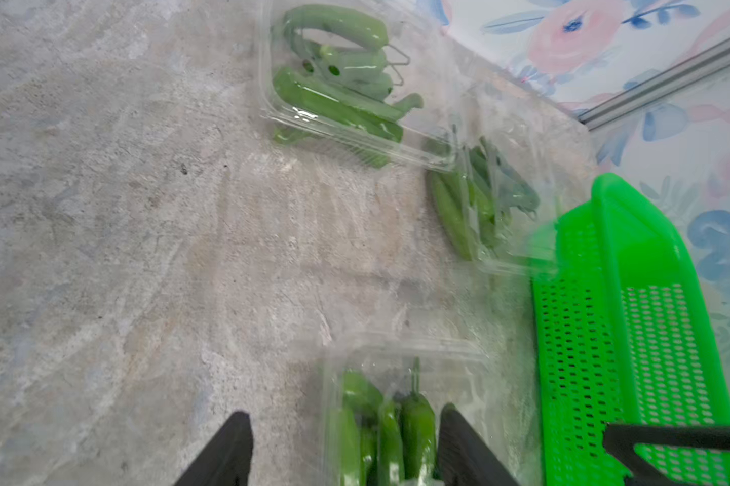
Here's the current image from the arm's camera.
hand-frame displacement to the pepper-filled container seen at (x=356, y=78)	0.7 cm to the right, then 6.7 cm up, then 22.5 cm forward
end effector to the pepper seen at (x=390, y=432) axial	7.1 cm
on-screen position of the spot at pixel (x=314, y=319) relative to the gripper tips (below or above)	above
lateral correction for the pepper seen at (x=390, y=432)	right
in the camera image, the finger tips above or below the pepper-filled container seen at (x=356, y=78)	below
